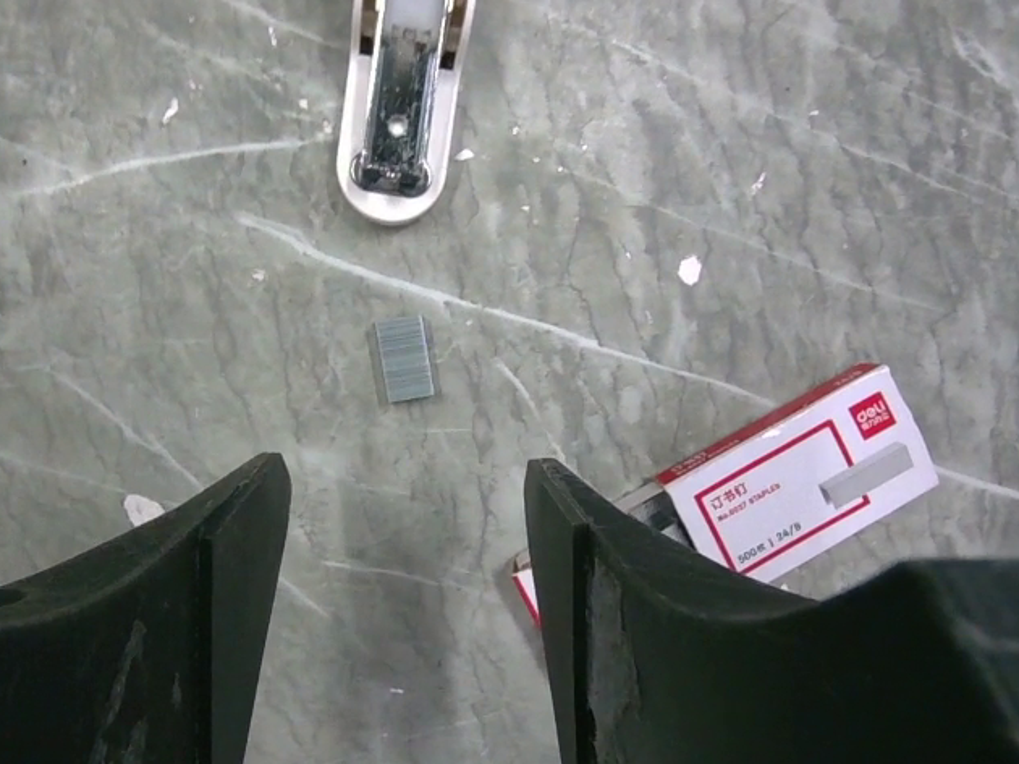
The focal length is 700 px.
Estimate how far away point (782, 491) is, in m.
0.186
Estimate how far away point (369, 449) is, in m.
0.188
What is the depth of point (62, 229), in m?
0.175
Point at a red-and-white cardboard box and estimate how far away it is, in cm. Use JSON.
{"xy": [825, 465], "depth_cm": 18.6}
